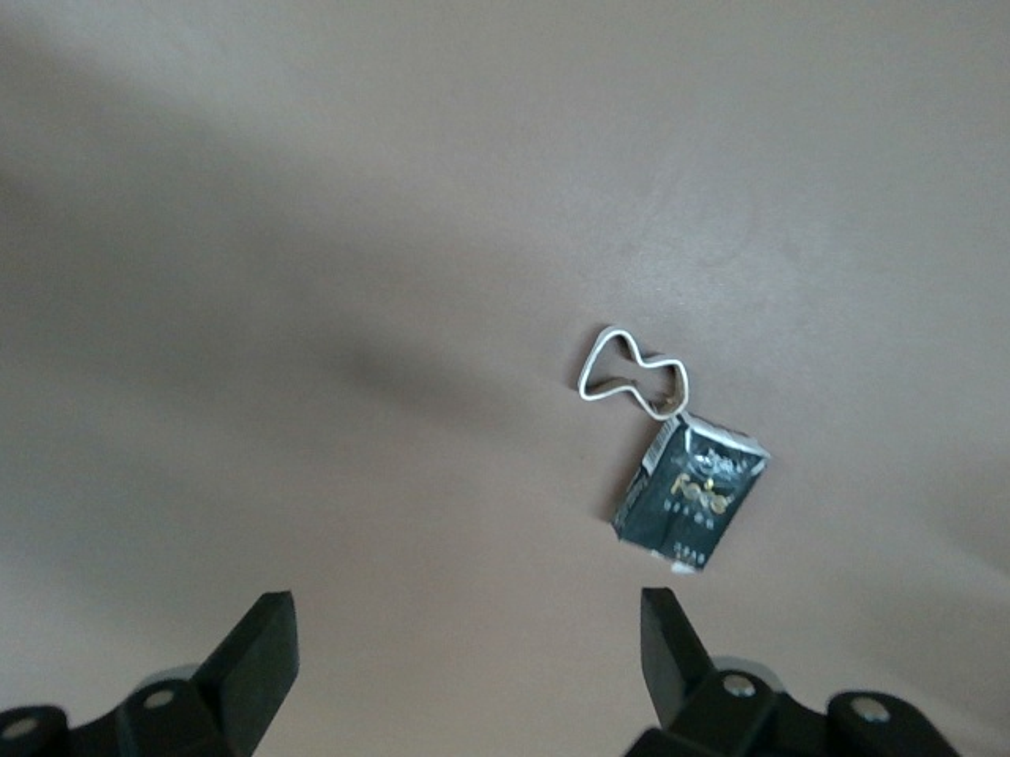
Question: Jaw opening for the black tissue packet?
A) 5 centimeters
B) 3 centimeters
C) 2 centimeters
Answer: A

